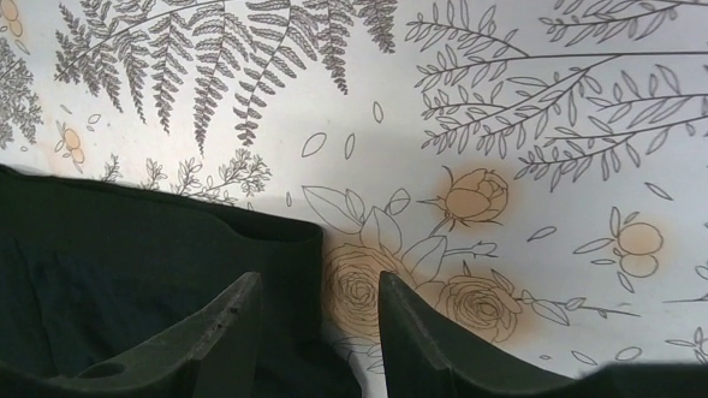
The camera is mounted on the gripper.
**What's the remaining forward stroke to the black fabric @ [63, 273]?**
approx. 6.3 centimetres

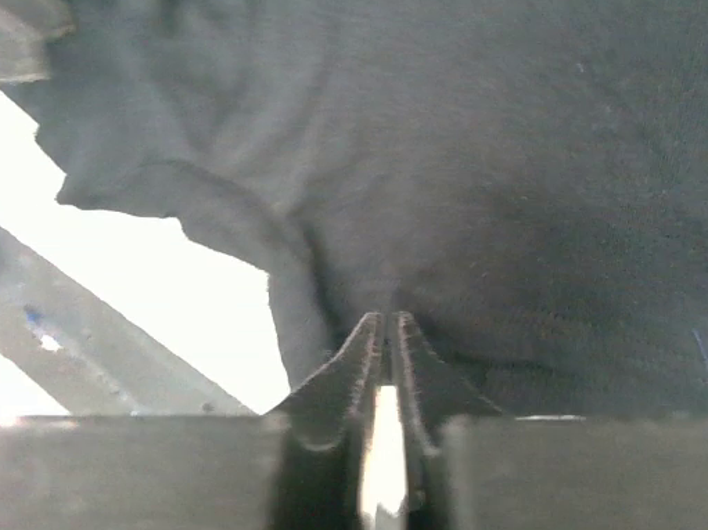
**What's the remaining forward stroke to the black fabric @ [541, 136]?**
approx. 1.8 centimetres

